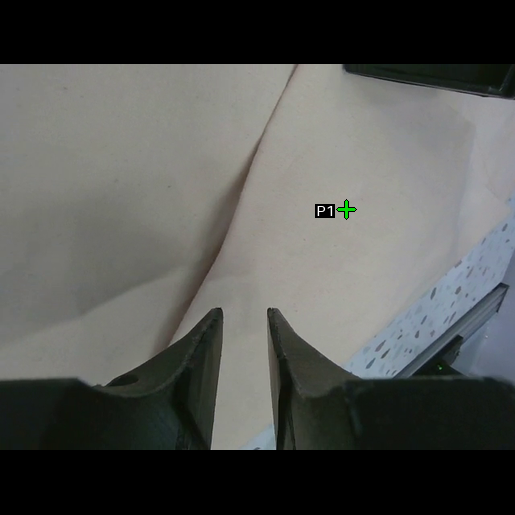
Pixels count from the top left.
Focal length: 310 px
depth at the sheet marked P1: 23.3 cm
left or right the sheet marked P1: right
